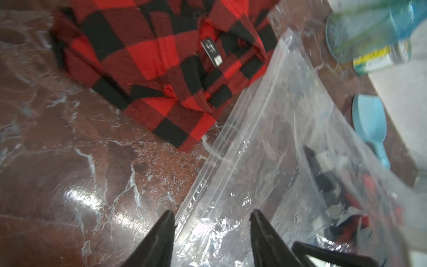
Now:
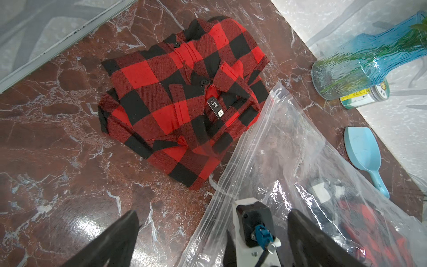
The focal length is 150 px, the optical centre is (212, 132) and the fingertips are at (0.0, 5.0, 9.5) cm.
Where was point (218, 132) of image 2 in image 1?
[215, 84]
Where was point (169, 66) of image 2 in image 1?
out of view
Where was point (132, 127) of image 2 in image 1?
[101, 65]
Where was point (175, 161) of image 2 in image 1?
[160, 116]
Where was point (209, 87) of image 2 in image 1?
[204, 23]
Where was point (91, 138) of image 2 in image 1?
[47, 80]
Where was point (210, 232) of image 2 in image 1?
[204, 198]
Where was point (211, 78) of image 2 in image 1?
[207, 11]
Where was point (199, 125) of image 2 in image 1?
[191, 69]
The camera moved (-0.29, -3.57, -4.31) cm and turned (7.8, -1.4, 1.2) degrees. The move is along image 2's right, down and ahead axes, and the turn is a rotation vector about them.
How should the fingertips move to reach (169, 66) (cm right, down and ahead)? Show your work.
Match in image 1: out of view, so can't triangulate
Depth by eye ≈ 24.6 cm
Right of the camera ≈ -7.1 cm
Down from the camera ≈ -10.1 cm
Offset = (right, down, depth) − fingertips = (-7.1, -10.1, 24.6) − (0.0, 5.0, 9.5) = (-7.1, -15.1, 15.1) cm
Between the fingers? no
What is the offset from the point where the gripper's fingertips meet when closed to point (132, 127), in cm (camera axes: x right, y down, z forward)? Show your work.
Match in image 1: (101, 65)
Lens distortion: small, but non-square pixels can throw off triangulation
Depth by eye ≈ 22.0 cm
Right of the camera = (x − centre x) × depth / focal length = (132 − 212) × 22.0 / 150 = -11.7 cm
Down from the camera = (y − centre y) × depth / focal length = (127 − 132) × 22.0 / 150 = -0.7 cm
Offset = (right, down, depth) − fingertips = (-11.7, -0.7, 22.0) − (0.0, 5.0, 9.5) = (-11.7, -5.7, 12.5) cm
Between the fingers? no
